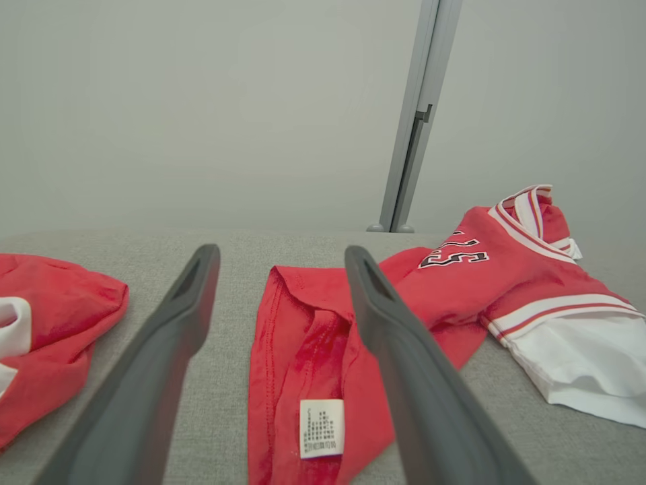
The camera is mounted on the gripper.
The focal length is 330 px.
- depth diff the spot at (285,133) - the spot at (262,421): 451 millimeters
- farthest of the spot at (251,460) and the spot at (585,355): the spot at (585,355)
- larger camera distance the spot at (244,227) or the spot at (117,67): the spot at (244,227)
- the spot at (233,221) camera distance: 728 millimeters
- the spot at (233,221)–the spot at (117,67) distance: 368 millimeters
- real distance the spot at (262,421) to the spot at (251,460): 22 millimeters
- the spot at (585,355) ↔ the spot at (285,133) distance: 559 millimeters
